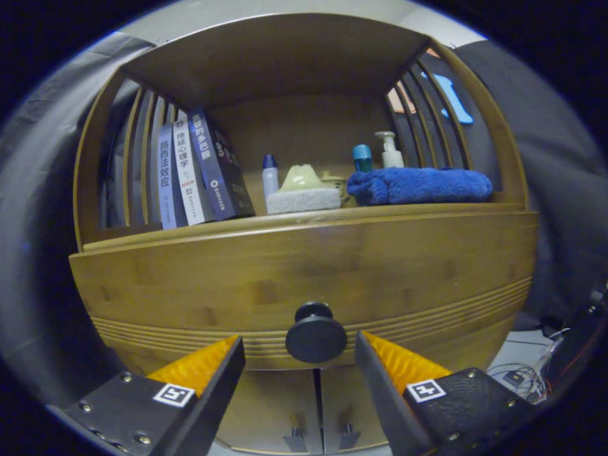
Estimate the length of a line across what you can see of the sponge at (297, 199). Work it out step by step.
Actual size ≈ 7.2 cm
Endpoints: (266, 203), (339, 196)
Size in the image = sqrt((339 - 266)^2 + (203 - 196)^2) = 73 px
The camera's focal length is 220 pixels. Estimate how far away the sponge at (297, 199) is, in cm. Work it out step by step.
Distance = focal length * actual size / size in the image = 220 * 7.2 / 73 = 21.7 cm
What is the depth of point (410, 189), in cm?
21.2
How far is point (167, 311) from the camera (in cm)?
17.0
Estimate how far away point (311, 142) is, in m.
0.472
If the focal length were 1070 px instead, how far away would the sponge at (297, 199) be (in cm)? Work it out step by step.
Distance = focal length * actual size / size in the image = 1070 * 7.2 / 73 = 105.5 cm
